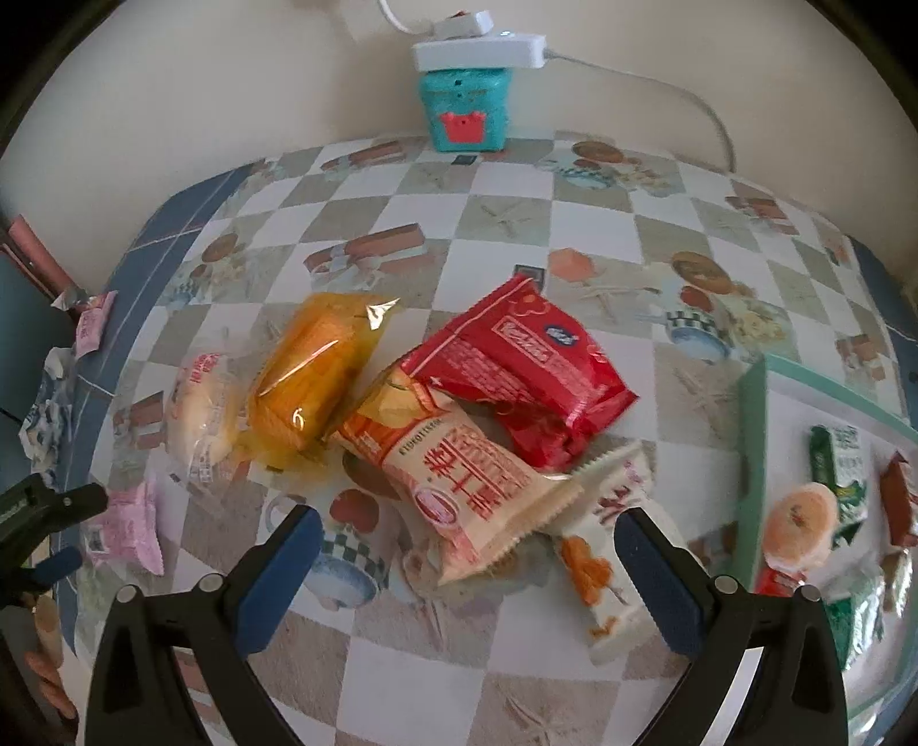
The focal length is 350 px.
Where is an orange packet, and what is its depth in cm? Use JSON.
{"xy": [482, 498], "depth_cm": 12.3}
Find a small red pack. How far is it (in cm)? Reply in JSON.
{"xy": [514, 353], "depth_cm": 14.1}
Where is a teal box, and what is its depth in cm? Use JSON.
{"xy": [463, 102], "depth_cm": 22.3}
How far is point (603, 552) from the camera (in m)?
0.12
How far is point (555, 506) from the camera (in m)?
0.13
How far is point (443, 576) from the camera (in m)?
0.12
